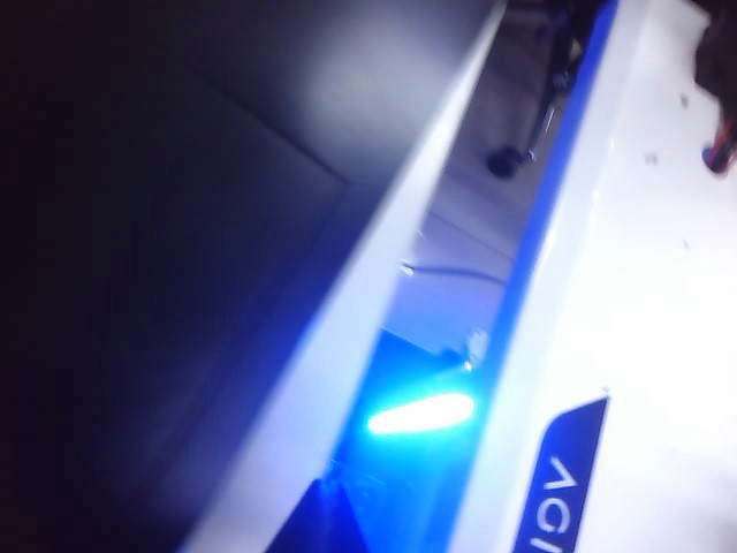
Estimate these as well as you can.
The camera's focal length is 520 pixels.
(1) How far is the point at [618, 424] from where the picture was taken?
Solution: Somewhere near 9.0 inches.
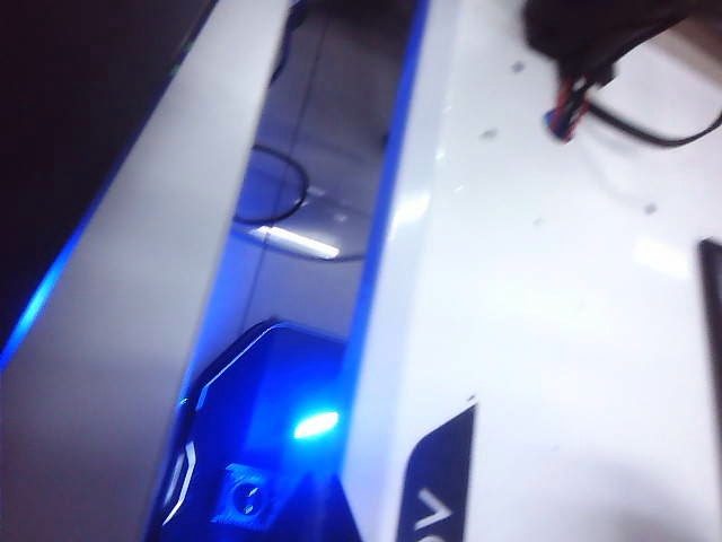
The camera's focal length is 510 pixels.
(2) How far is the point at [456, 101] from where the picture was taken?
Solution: Somewhere near 9.9 inches.
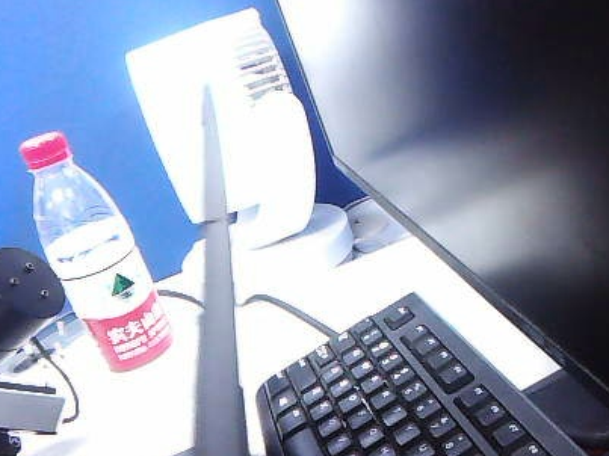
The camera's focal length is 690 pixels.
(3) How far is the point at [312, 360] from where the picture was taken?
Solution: Somewhere near 19.7 inches.
